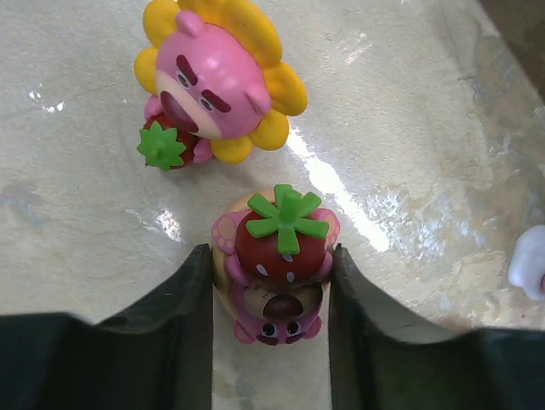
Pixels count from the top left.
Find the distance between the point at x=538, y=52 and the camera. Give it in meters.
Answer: 0.162m from the camera.
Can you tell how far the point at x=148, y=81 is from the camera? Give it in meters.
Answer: Depth: 0.117m.
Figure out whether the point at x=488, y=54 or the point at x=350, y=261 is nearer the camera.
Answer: The point at x=350, y=261 is closer to the camera.
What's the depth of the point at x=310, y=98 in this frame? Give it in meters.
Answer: Depth: 0.153m.
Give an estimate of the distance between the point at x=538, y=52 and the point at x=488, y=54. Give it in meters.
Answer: It comes to 0.025m.
